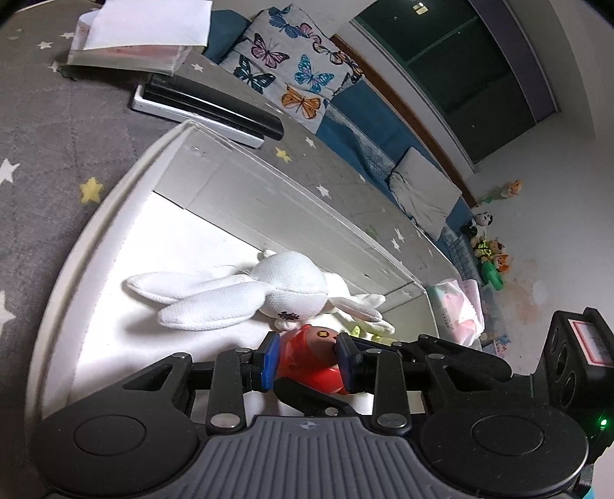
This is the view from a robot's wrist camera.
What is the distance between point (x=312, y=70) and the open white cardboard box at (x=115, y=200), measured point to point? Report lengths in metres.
1.48
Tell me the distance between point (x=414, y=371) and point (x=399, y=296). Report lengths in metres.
0.21
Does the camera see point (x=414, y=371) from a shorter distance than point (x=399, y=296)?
yes
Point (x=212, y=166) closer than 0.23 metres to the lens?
yes
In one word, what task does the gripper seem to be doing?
Grasping
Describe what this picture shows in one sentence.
A black gripper holds a shiny red object over a white box with a long-eared white plush toy in it, with patterned cushions and more soft toys in the background.
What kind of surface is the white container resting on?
It rests on a dark grey surface decorated with stars.
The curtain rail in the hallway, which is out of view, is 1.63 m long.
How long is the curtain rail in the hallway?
1.63 m long
